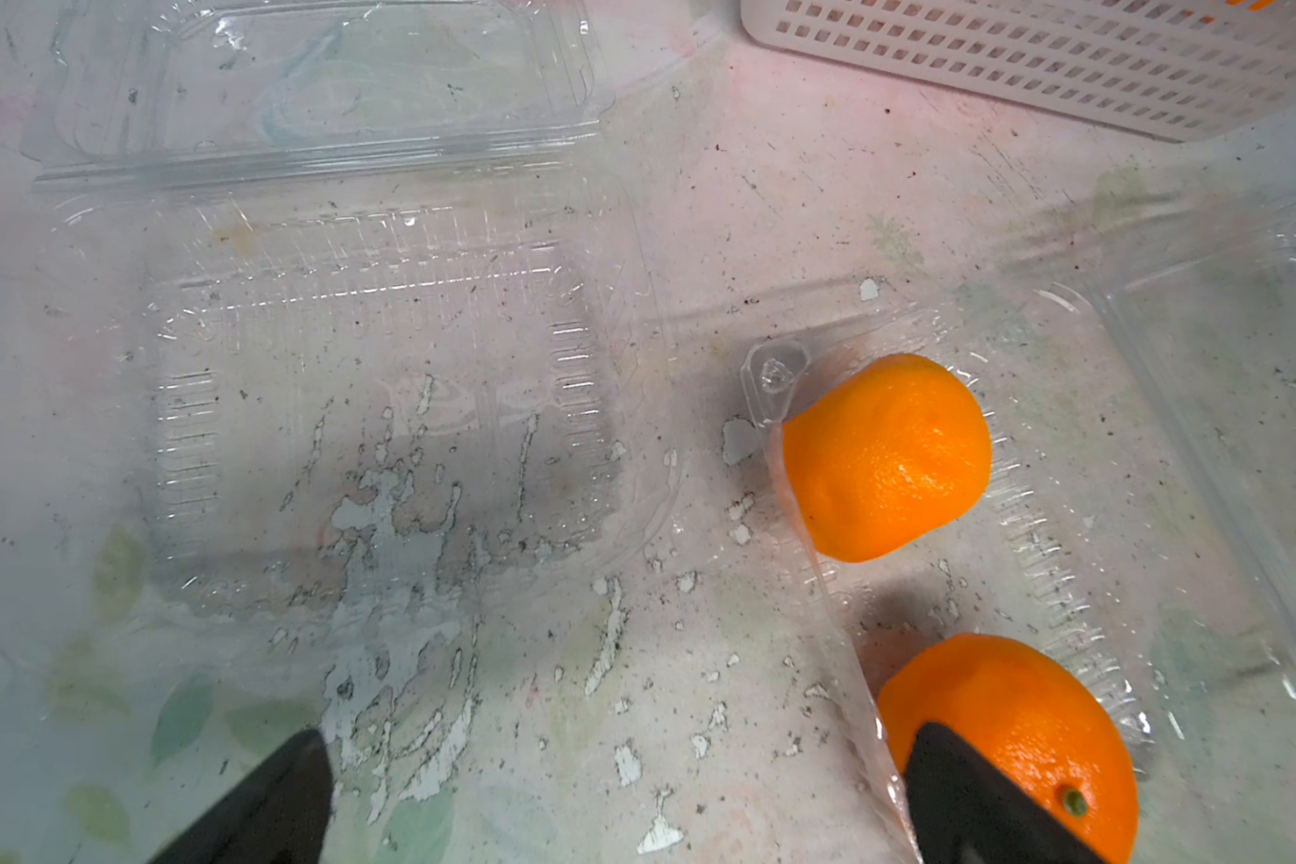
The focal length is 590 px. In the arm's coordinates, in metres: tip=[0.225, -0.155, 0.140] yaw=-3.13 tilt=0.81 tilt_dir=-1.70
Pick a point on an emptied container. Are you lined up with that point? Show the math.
Emptied container: pixel (380, 383)
Spot straight below the gripper: (564, 666)
Offset right in the image: about -0.079 m
Offset up in the image: about 0.101 m
Image right, in the arm's axes = (cos(yaw), sin(yaw)) = (cos(-3.13), sin(-3.13)) = (-1.000, -0.012)
Image up, in the arm's axes = (-sin(yaw), cos(yaw)) = (0.012, -1.000)
Move = offset right * image right + offset up * image up = -0.079 * (-1.000, -0.012) + 0.101 * (0.012, -1.000) = (0.080, -0.100) m
Target = tip + move = (0.225, -0.155) + (0.080, -0.100) = (0.305, -0.255) m
Length of the move = sqrt(0.080^2 + (-0.100)^2) = 0.128 m
Lined up (within 0.02 m)? 0.128 >= 0.02, so no
